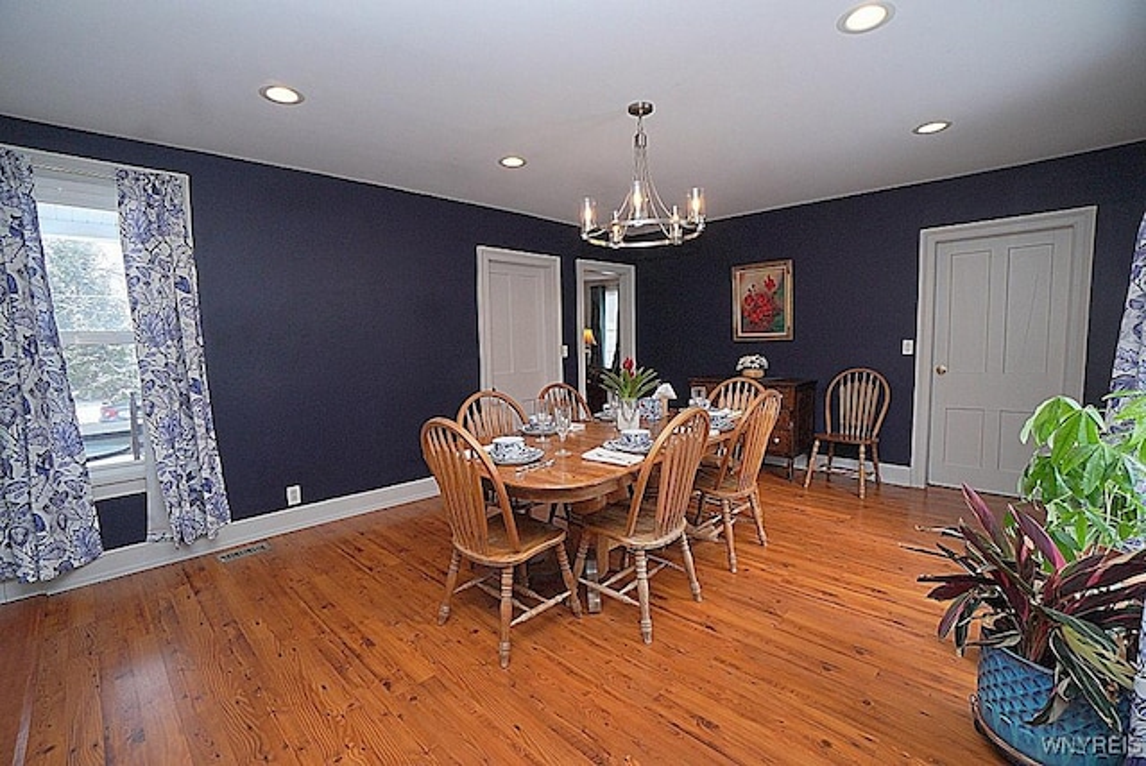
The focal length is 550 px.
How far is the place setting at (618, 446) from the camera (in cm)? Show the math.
Edges: (583, 458), (649, 432)
True size ≈ 33.1 cm
Apparent size = sqrt((649 - 583)^2 + (458 - 432)^2) = 71 px
Distance = focal length * true size / apparent size = 550 * 33.1 / 71 = 256.4 cm
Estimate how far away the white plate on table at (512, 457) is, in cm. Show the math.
Edges: (489, 456), (544, 453)
True size ≈ 24.1 cm
Apparent size = sqrt((544 - 489)^2 + (456 - 453)^2) = 55 px
Distance = focal length * true size / apparent size = 550 * 24.1 / 55 = 241.0 cm
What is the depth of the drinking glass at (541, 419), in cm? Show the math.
Edges: (544, 400), (539, 441)
True size ≈ 22.8 cm
Apparent size = sqrt((544 - 539)^2 + (441 - 400)^2) = 41 px
Distance = focal length * true size / apparent size = 550 * 22.8 / 41 = 305.9 cm
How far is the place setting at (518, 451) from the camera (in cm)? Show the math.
Edges: (487, 451), (543, 451)
True size ≈ 25.1 cm
Apparent size = 543 - 487 = 56 px
Distance = focal length * true size / apparent size = 550 * 25.1 / 56 = 246.5 cm
